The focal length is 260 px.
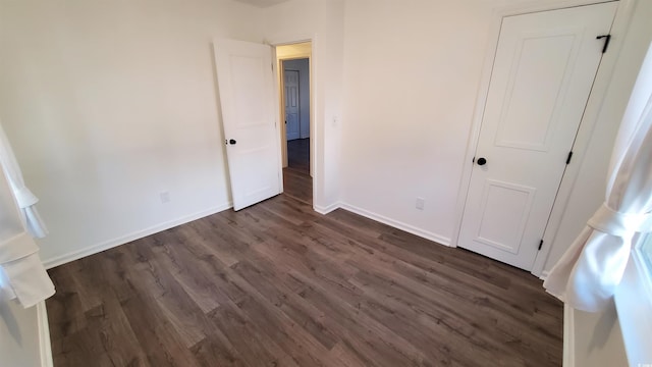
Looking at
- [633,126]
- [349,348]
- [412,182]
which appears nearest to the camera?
[633,126]

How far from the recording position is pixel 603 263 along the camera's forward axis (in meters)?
1.01

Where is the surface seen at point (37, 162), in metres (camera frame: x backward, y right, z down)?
(-2.13, -2.37, -0.17)

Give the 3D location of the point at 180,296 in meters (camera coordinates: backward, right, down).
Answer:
(-2.02, -1.13, 0.87)

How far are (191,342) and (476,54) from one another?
2.99m

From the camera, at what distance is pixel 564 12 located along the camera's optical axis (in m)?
1.75

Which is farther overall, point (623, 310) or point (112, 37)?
point (112, 37)

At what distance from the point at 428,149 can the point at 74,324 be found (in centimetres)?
313

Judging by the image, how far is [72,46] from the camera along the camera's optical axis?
2119 mm

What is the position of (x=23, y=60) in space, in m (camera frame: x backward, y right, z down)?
(-1.95, -2.27, -0.92)

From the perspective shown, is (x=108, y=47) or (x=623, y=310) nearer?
(x=623, y=310)

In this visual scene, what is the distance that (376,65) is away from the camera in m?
2.73

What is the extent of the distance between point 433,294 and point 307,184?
2.77 meters

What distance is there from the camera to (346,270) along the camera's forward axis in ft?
7.61

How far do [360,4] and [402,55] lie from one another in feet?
2.46

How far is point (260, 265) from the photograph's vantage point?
2.37m

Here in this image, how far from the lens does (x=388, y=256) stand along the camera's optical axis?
2518 millimetres

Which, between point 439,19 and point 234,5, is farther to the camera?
point 234,5

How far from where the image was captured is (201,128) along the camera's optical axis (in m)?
3.03

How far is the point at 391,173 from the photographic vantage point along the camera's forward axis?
2.94 meters

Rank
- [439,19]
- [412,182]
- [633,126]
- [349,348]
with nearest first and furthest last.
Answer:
[633,126], [349,348], [439,19], [412,182]

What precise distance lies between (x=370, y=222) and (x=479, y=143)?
4.80 ft

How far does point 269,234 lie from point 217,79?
1.85 metres
